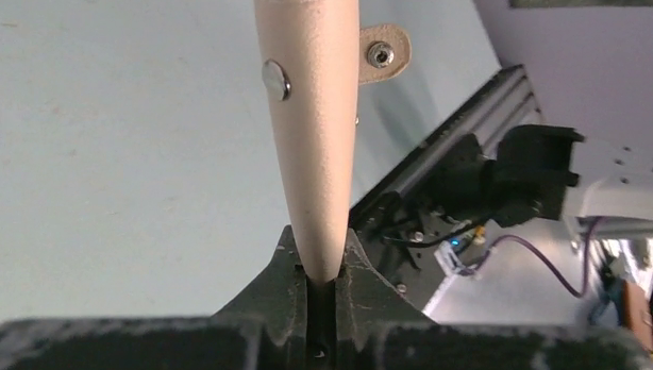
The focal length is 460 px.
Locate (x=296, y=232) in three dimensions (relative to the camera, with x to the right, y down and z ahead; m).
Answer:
(-0.006, 0.010, 0.095)

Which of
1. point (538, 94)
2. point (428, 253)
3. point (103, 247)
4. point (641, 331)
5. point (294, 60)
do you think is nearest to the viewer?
point (294, 60)

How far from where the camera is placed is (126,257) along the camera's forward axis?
0.997 feet

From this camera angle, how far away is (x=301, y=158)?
80mm

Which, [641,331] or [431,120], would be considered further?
[641,331]

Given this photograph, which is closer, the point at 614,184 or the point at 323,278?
the point at 323,278

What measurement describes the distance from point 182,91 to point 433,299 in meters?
0.33

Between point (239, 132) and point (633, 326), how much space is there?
738 millimetres

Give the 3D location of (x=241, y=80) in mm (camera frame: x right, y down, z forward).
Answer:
(-70, -87, 380)

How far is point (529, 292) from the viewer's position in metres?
0.63

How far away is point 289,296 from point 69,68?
278 millimetres

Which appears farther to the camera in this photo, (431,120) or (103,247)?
(431,120)

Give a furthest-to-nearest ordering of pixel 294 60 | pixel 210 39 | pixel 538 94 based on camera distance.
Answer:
pixel 538 94 > pixel 210 39 > pixel 294 60

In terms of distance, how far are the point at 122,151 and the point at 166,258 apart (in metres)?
0.08

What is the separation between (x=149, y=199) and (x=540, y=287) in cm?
56.3

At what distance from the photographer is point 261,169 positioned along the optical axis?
381 mm

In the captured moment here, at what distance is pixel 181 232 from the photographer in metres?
0.33

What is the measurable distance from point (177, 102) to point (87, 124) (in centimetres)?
6.5

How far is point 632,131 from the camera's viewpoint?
0.66 meters

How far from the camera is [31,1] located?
0.29m

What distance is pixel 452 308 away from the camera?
51.8 cm

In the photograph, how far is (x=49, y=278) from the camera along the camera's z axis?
0.899 ft

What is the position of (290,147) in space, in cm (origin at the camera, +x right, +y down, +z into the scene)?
(-0.6, -0.7, 7.9)
